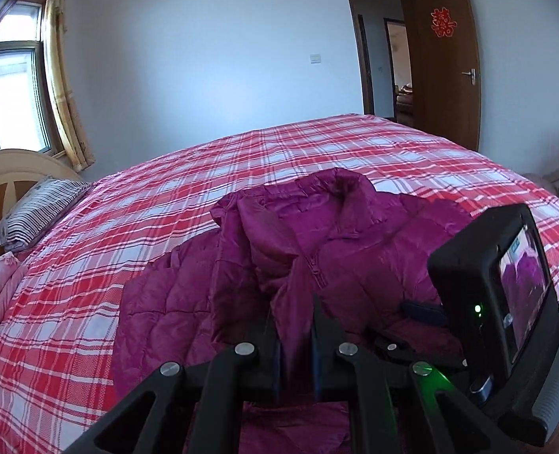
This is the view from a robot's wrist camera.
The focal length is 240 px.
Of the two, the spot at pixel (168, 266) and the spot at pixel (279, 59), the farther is the spot at pixel (279, 59).
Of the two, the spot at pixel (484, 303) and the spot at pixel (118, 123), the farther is the spot at pixel (118, 123).
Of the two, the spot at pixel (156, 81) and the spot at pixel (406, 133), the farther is the spot at pixel (156, 81).
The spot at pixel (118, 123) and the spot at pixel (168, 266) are 2.1m apart.
